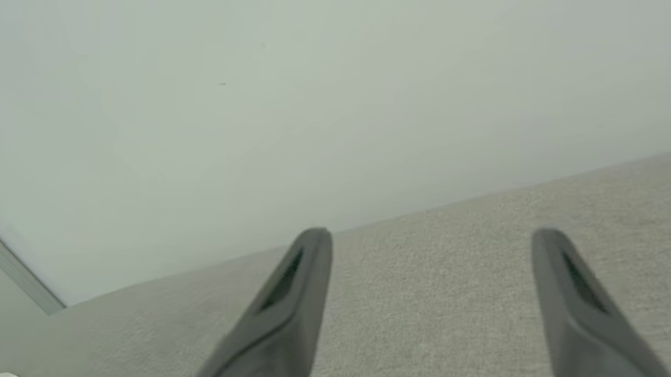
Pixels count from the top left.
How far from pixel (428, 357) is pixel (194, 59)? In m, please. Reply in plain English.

In the real scene, pixel (194, 59) and pixel (428, 357) are separated by 0.503 metres, point to point.

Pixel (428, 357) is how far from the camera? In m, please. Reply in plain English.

The distance between the lens and pixel (428, 357) is 0.301 metres.

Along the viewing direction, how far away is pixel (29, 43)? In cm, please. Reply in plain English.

Pixel (29, 43) appears at a camera distance of 73.5 centimetres.

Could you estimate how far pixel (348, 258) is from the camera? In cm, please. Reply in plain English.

Pixel (348, 258) sits 46.3 centimetres from the camera.

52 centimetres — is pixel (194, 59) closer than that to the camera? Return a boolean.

False

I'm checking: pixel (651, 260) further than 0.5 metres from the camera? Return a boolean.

False

